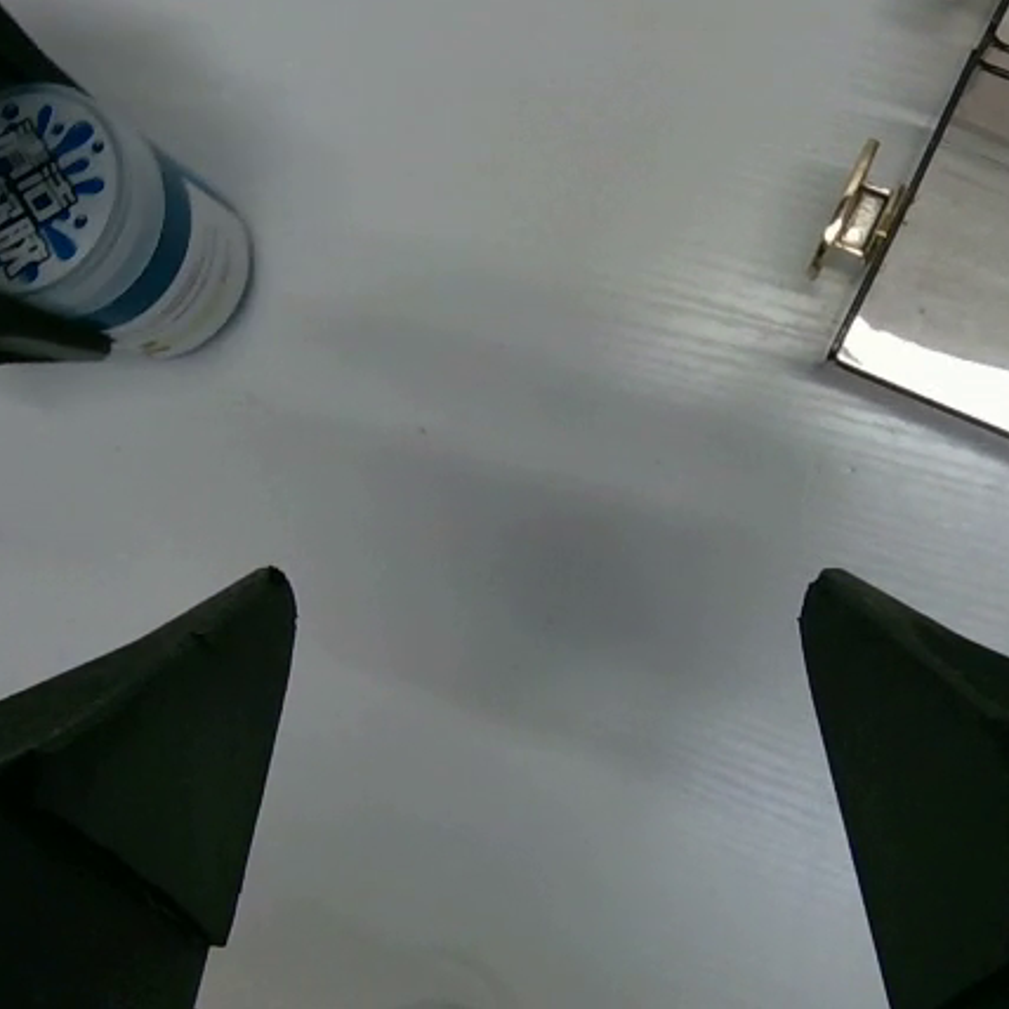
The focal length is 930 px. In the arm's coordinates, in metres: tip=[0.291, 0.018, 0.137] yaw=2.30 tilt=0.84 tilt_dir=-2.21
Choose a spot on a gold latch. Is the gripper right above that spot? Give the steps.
Gold latch: at (859, 227)
Spot straight below the gripper: (656, 505)
Error right in the picture ≈ 0.059 m
Error up in the picture ≈ 0.078 m
Picture right, in the arm's axes = (cos(yaw), sin(yaw)) = (cos(2.30), sin(2.30)) = (-0.666, 0.746)
Picture up, in the arm's axes = (-sin(yaw), cos(yaw)) = (-0.746, -0.666)
Move = error right × picture right + error up × picture up = 0.059 × (-0.666, 0.746) + 0.078 × (-0.746, -0.666) = (-0.097, -0.008) m
Goal = tip + move = (0.291, 0.018) + (-0.097, -0.008) = (0.194, 0.010) m
Length of the move = √((-0.097)² + (-0.008)²) = 0.097 m
Lined up (within 0.02 m)? 0.097 ≥ 0.02, so no
